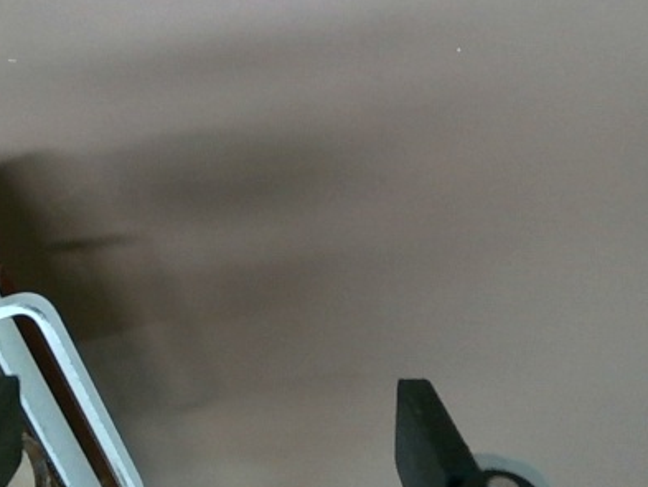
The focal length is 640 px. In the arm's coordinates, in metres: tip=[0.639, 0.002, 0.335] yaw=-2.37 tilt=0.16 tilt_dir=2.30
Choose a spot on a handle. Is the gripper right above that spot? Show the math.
Handle: at (56, 397)
Going straight down, the gripper lands at: (234, 79)
Offset right in the picture ≈ -0.118 m
Offset up in the picture ≈ -0.185 m
Picture right, in the arm's axes = (cos(yaw), sin(yaw)) = (cos(-2.37), sin(-2.37)) = (-0.717, -0.697)
Picture up, in the arm's axes = (-sin(yaw), cos(yaw)) = (0.697, -0.717)
Move = offset right × picture right + offset up × picture up = -0.118 × (-0.717, -0.697) + (-0.185) × (0.697, -0.717) = (-0.044, 0.215) m
Target = tip + move = (0.639, 0.002) + (-0.044, 0.215) = (0.595, 0.217) m
Length of the move = √((-0.044)² + 0.215²) = 0.219 m
Lined up (within 0.02 m)? 0.219 ≥ 0.02, so no
